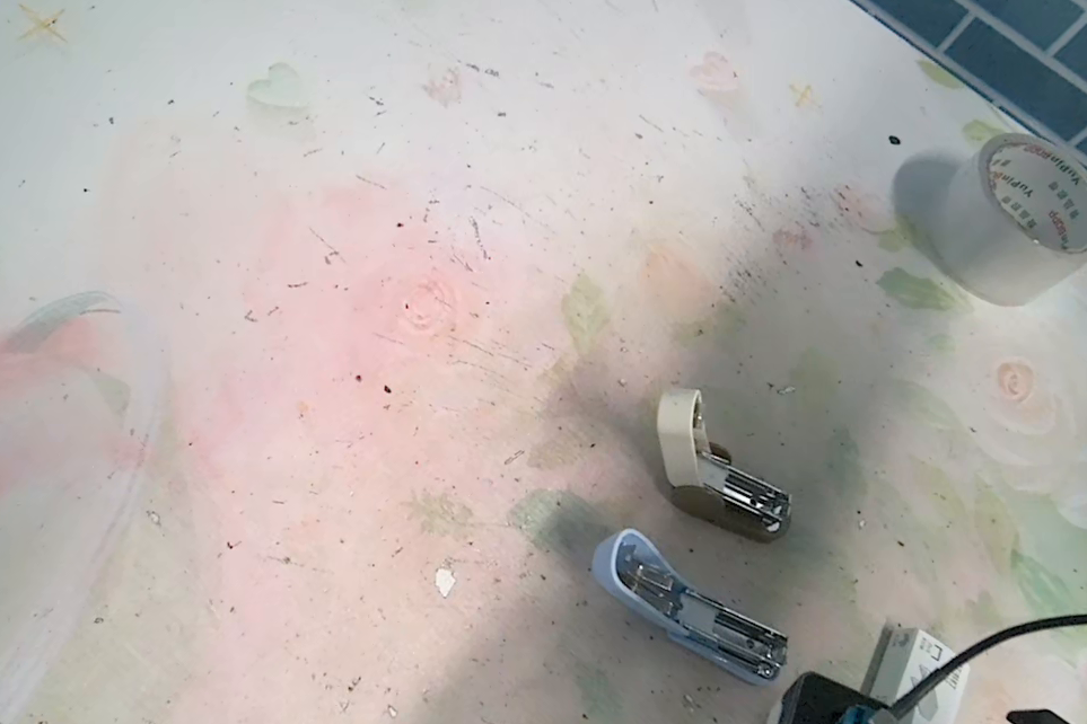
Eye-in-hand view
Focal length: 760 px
If the camera pans right, does the tape roll leave the frame earlier or later than whatever is at the centre right now?
=> later
If y counts upward from the bottom of the image, does min(y of the blue stapler seen at (682,606), y of the tape roll) equal the y of the blue stapler seen at (682,606)?
=> yes
In the picture, if the tape roll slid a little to the right, would the sideways gap between the tape roll and the beige stapler seen at (716,465) widen?
=> yes
